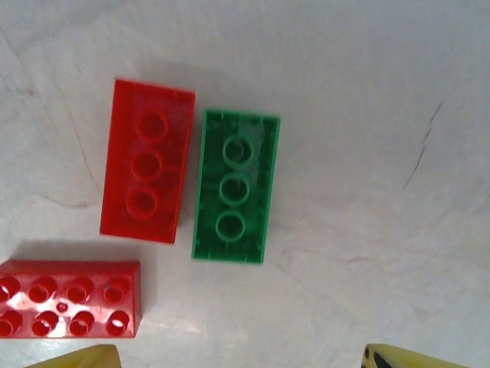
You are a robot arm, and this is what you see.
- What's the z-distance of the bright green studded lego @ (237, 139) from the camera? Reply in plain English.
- In camera coordinates, the bright green studded lego @ (237, 139) has a depth of 15.4 cm.
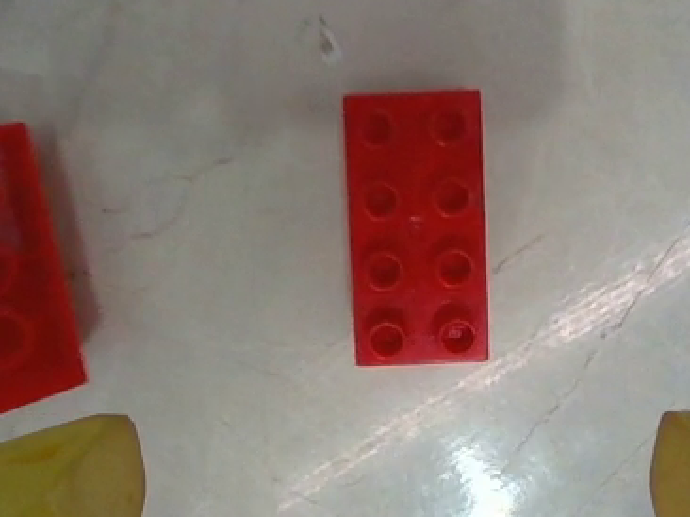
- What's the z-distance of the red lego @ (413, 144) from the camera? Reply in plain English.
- In camera coordinates, the red lego @ (413, 144) has a depth of 16.8 cm.
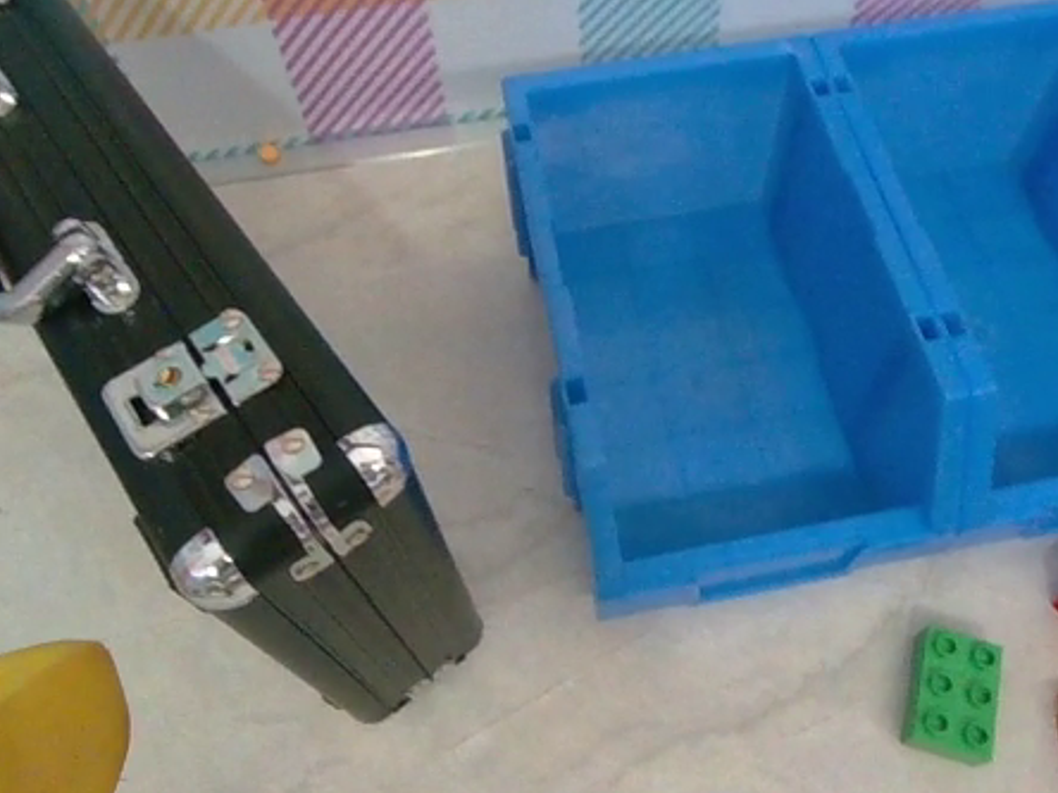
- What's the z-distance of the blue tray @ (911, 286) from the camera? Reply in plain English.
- In camera coordinates, the blue tray @ (911, 286) has a depth of 38.0 cm.
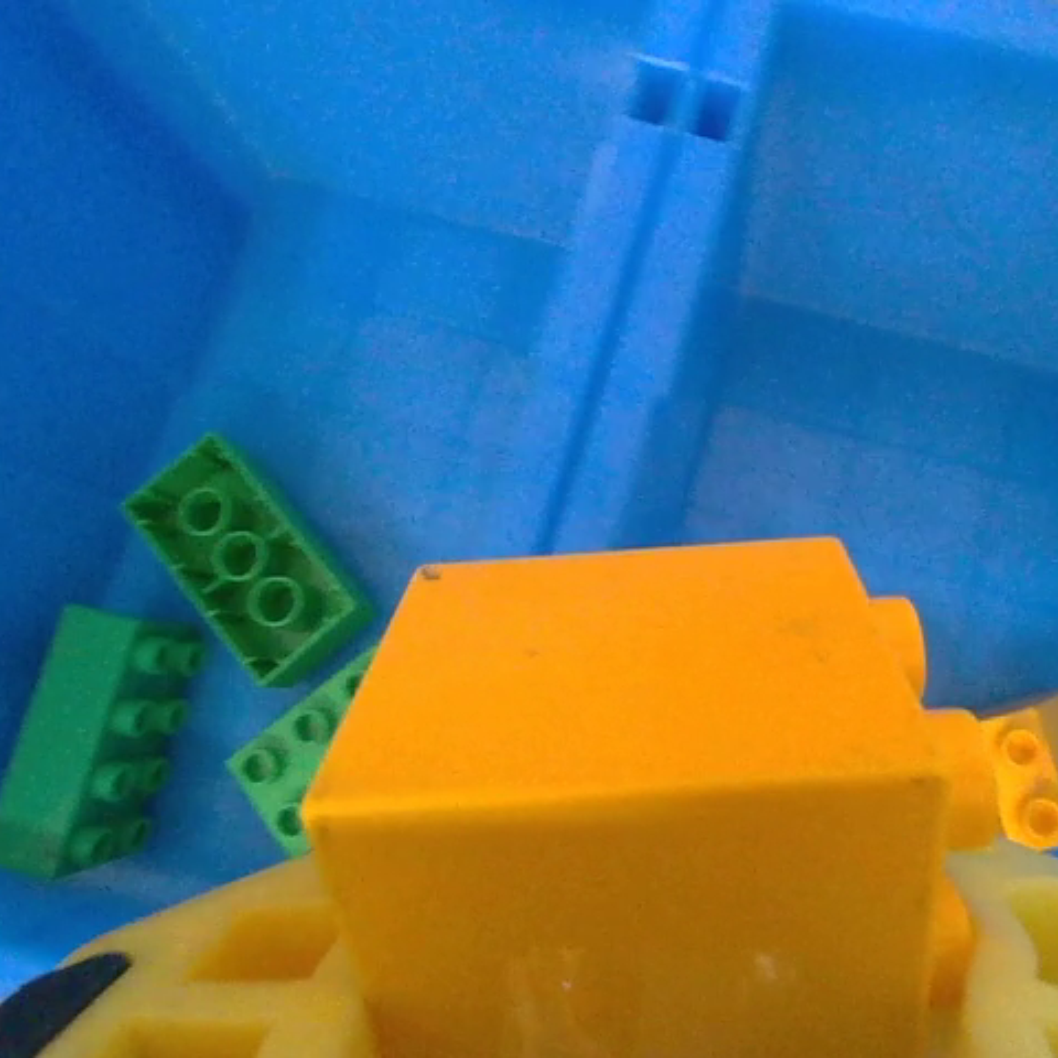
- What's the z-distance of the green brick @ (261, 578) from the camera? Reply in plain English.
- In camera coordinates, the green brick @ (261, 578) has a depth of 22.6 cm.
